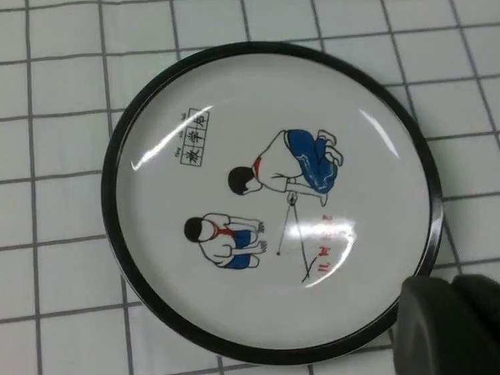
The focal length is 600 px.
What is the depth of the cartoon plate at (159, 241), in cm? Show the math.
Physical span ≈ 18.6 cm
Edges: (176, 331), (363, 73)
Span in the image = √((363 − 176)² + (331 − 73)²) = 319 px
Depth = focal length × physical span ÷ span in the image = 600 × 18.6 ÷ 319 = 35.0 cm
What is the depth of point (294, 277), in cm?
33.5
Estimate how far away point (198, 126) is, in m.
0.36
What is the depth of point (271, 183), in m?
0.35
